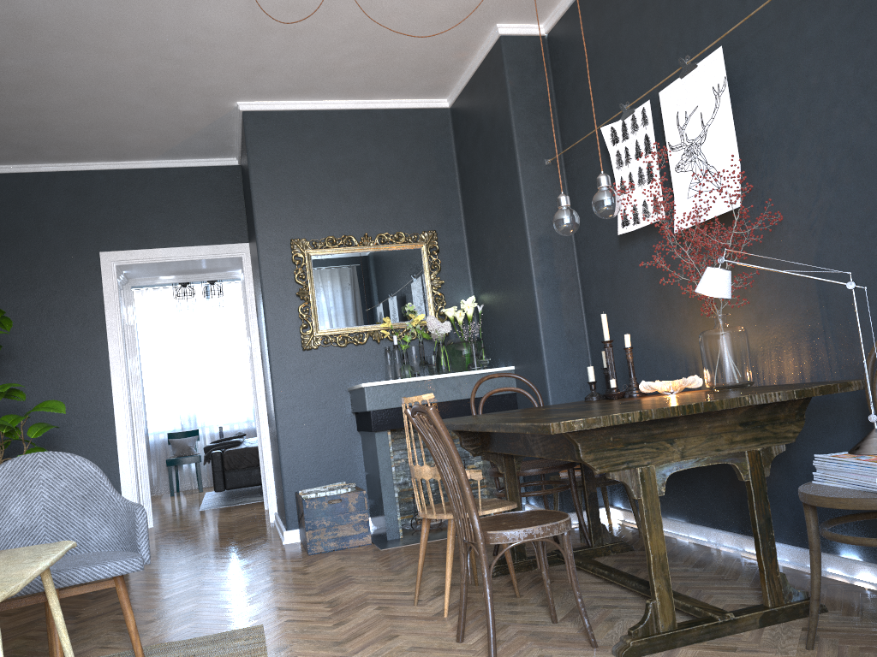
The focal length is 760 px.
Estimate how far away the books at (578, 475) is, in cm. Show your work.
Edges: (560, 477), (602, 475)
Real span ≈ 23.3 cm
Span in pixels = √((602 - 560)² + (477 - 475)²) = 42 px
Distance from the camera = focal length · real span / span in pixels = 760 · 23.3 / 42 = 421.6 cm
